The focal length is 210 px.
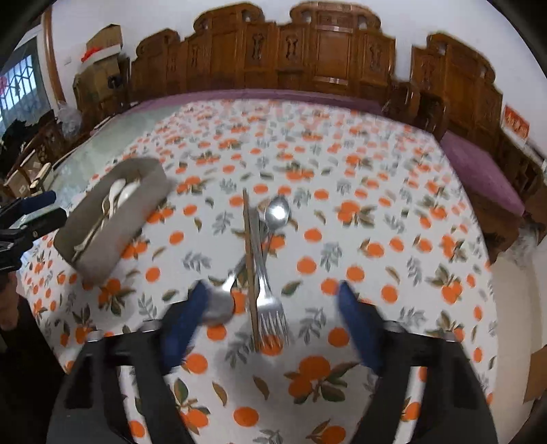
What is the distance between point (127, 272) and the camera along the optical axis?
0.22 m

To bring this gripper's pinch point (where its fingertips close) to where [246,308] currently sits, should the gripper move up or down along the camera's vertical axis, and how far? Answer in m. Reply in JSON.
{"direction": "down", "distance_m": 0.039}

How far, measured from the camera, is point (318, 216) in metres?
0.27

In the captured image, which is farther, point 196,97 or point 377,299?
point 196,97

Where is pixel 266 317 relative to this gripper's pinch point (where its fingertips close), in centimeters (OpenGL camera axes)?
(-0.6, -4.6, -5.8)

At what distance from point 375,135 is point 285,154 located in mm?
246

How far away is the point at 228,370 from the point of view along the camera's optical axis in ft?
0.51

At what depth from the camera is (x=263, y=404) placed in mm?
135

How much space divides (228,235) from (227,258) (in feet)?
0.11

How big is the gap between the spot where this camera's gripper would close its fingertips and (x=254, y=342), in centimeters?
8.2

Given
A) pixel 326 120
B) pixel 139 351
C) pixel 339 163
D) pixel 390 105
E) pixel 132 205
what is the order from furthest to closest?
1. pixel 390 105
2. pixel 326 120
3. pixel 339 163
4. pixel 132 205
5. pixel 139 351

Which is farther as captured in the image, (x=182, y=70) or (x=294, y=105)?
(x=182, y=70)

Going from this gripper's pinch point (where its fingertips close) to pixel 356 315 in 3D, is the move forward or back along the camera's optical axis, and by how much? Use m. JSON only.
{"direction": "back", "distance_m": 0.040}

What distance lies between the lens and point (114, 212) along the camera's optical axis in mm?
211

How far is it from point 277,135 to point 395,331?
16.59 inches

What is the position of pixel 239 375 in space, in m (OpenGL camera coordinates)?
(-0.029, -0.129, -0.153)

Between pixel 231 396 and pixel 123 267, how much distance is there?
8.09 inches

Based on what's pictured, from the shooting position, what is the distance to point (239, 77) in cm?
108.8

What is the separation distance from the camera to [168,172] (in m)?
0.35

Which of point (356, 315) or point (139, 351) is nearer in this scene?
point (139, 351)

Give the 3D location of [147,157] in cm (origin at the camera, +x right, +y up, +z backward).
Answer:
(-20.9, 12.2, -29.4)

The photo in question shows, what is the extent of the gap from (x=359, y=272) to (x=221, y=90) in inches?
55.94

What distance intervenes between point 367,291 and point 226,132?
43.0 cm

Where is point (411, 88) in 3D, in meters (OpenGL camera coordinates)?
(0.455, 0.464, -0.454)

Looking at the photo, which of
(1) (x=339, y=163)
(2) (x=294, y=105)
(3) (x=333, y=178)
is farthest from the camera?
(2) (x=294, y=105)

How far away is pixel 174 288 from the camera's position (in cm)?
20.9

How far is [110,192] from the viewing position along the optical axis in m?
0.28
